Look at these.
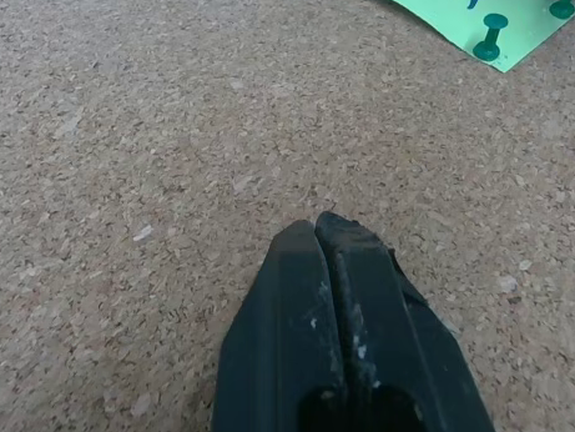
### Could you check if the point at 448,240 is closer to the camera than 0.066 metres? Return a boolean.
False

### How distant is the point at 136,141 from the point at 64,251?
0.034 metres.

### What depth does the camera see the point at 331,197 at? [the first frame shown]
0.115 metres.

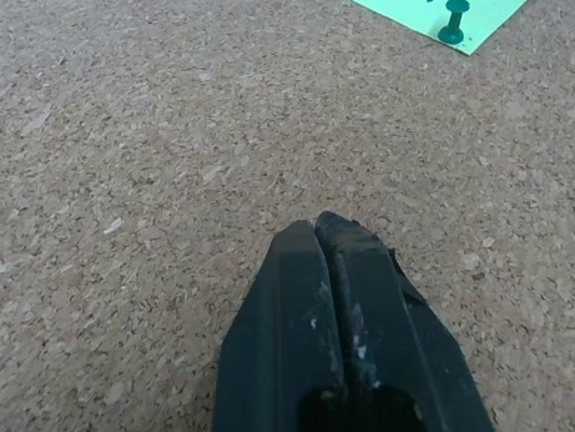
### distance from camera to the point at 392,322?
0.065 metres.

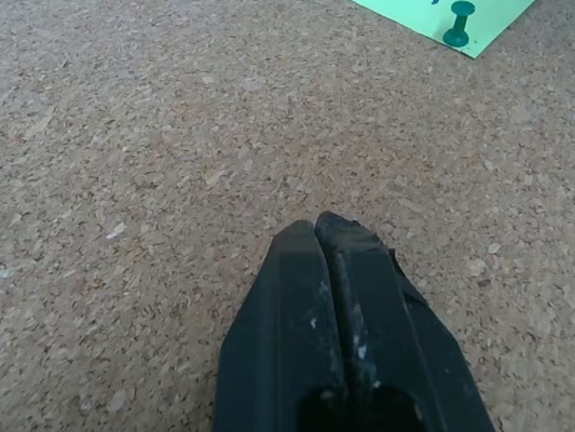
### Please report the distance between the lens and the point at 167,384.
0.089 metres.

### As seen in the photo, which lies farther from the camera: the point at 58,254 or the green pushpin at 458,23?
The green pushpin at 458,23.

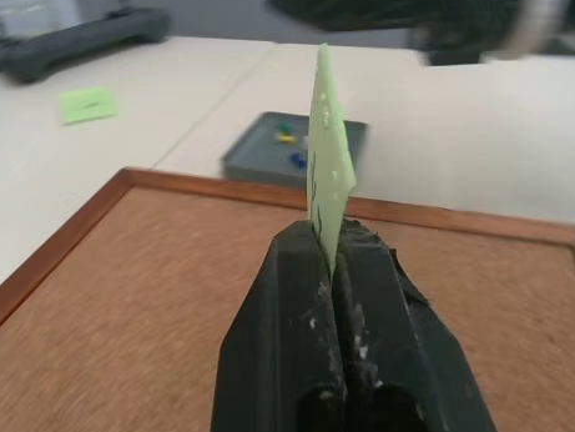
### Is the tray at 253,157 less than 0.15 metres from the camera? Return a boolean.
False

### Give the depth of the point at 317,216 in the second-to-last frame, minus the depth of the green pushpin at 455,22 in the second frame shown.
-0.035 metres.

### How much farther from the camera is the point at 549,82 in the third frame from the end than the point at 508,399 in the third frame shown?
0.053 metres.

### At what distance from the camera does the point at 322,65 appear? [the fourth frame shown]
0.096 metres.

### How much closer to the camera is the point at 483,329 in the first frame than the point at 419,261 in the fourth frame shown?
0.156 metres.

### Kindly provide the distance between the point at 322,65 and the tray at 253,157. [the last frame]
0.273 metres.

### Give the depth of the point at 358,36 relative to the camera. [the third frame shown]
0.152 metres.

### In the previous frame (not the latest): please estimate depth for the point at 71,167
0.117 metres.

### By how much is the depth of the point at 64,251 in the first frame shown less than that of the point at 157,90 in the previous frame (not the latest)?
0.031 metres.

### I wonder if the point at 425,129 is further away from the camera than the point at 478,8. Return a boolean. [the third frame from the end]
False

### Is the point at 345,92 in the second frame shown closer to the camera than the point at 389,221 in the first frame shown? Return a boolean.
False

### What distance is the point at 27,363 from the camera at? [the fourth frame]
0.211 metres.

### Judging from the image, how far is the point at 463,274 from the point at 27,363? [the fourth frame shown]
0.203 metres.

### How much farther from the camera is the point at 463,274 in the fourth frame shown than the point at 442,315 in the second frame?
0.145 metres.

